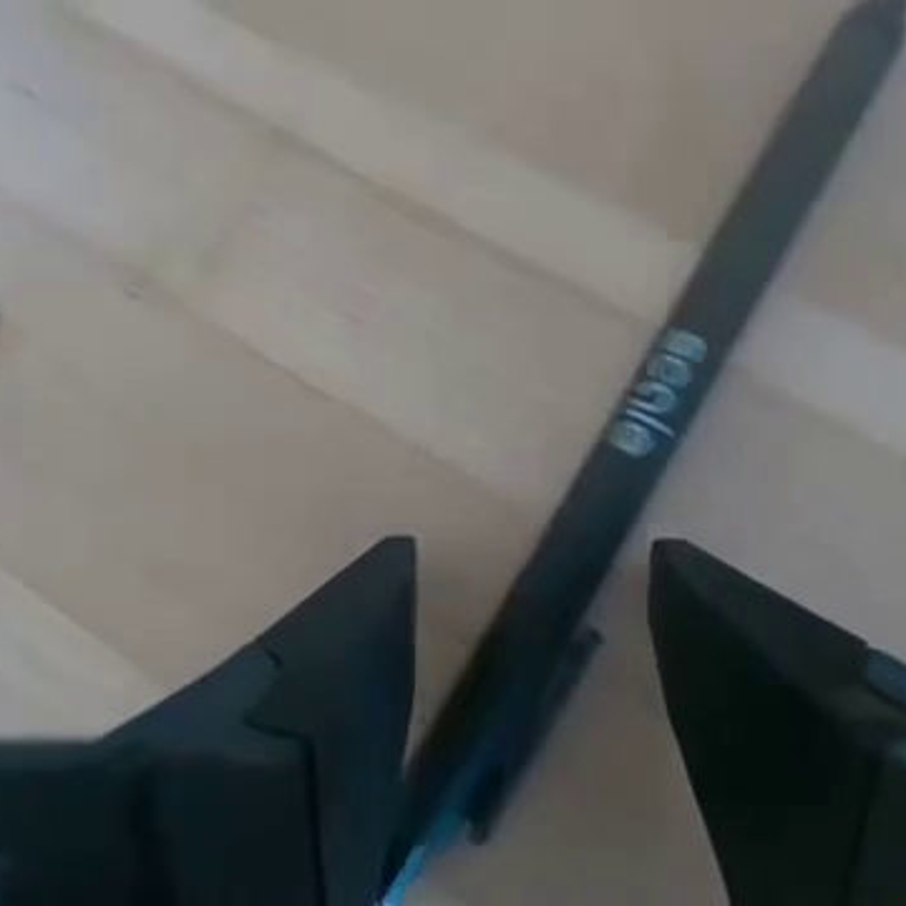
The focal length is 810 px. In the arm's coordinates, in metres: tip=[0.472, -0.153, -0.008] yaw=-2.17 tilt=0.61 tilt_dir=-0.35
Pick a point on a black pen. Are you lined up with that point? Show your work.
Black pen: at (668, 416)
Spot straight below the gripper: (544, 592)
Gap right in the picture ≈ 0.017 m
Gap up in the picture ≈ 0.023 m
Picture right, in the arm's axes = (cos(yaw), sin(yaw)) = (cos(-2.17), sin(-2.17)) = (-0.564, -0.826)
Picture up, in the arm's axes = (-sin(yaw), cos(yaw)) = (0.826, -0.564)
Move = gap right * picture right + gap up * picture up = 0.017 * (-0.564, -0.826) + 0.023 * (0.826, -0.564) = (0.009, -0.027) m
Goal = tip + move = (0.472, -0.153) + (0.009, -0.027) = (0.481, -0.180) m
Length of the move = sqrt(0.009^2 + (-0.027)^2) = 0.028 m
Lined up (within 0.02 m)? 0.028 >= 0.02, so no
